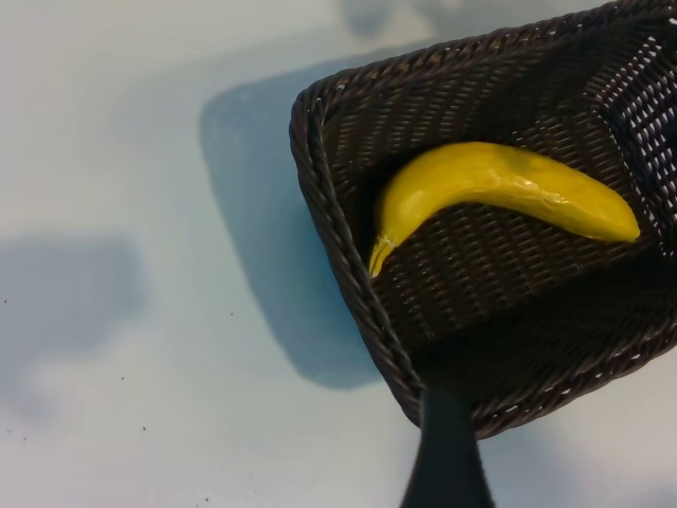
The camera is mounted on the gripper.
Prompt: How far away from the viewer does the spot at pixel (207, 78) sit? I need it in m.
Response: Approximately 0.378m.

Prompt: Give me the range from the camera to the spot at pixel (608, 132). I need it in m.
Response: The spot at pixel (608, 132) sits about 0.440m away.

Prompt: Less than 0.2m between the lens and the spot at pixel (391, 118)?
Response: no

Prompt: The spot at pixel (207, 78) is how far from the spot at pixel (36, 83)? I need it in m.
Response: approx 0.104m

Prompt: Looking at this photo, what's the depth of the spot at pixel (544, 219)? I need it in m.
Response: 0.394m.

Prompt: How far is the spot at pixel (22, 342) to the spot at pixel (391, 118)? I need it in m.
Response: It's about 0.249m.

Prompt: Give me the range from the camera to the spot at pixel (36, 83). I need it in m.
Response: Somewhere near 0.341m.

